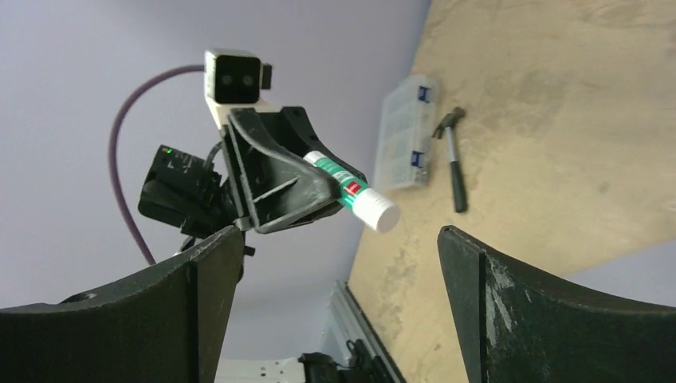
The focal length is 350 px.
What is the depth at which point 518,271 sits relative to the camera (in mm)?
91

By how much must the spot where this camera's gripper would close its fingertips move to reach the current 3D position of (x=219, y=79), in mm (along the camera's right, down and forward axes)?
(-100, -122, 134)

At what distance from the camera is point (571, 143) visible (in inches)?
14.30

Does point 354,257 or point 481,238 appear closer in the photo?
point 481,238

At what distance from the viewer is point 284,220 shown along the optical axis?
241mm

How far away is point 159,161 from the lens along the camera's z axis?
1.020 ft

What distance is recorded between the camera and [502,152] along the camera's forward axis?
452mm

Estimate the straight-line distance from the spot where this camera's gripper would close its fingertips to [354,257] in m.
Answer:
0.737

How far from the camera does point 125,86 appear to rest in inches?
24.83

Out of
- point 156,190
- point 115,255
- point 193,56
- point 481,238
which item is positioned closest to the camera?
point 156,190

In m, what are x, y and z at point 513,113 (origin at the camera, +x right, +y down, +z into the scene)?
(0.219, -0.107, 0.445)

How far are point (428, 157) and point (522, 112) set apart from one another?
0.599 ft

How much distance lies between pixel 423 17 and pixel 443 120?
32.9cm

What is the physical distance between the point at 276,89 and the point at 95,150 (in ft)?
1.183

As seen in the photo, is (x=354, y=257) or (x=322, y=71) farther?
(x=354, y=257)

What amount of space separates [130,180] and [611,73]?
769 mm

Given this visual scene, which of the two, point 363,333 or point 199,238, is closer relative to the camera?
point 199,238

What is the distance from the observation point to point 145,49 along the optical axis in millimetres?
624

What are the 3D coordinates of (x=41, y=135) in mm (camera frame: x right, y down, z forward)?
(-544, -109, 614)

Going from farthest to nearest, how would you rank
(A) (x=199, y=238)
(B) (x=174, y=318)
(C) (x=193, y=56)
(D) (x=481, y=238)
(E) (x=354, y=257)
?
(E) (x=354, y=257) → (C) (x=193, y=56) → (D) (x=481, y=238) → (A) (x=199, y=238) → (B) (x=174, y=318)

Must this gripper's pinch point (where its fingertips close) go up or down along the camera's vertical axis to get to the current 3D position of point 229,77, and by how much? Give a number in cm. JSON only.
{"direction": "up", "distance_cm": 12.4}

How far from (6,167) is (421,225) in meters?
0.744

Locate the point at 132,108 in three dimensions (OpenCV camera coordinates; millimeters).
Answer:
(-398, -164, 644)

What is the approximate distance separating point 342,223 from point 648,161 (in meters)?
0.608

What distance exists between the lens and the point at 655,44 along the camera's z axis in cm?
30.7

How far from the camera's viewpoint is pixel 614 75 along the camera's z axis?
0.335m

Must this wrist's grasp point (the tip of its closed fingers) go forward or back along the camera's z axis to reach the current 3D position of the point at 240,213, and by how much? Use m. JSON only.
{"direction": "forward", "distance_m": 0.123}
